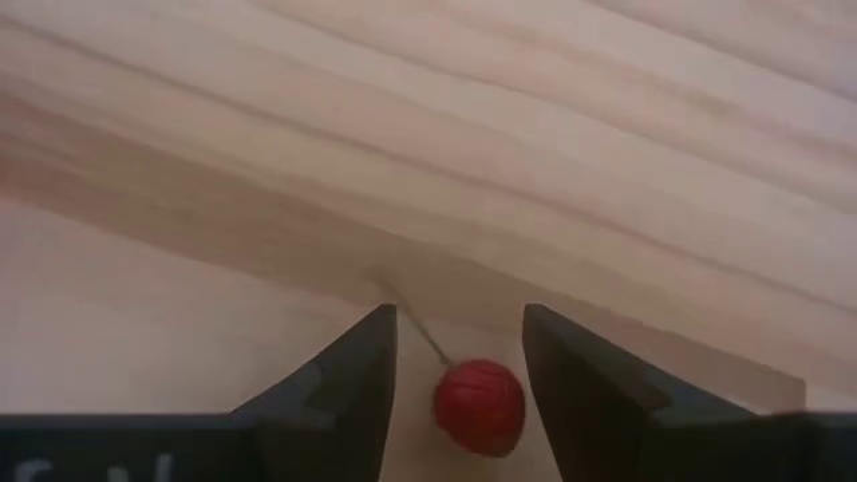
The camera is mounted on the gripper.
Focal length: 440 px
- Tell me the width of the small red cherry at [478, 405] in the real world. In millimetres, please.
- approx. 23 millimetres
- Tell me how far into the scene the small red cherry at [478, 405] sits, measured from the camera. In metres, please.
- approx. 0.103 metres
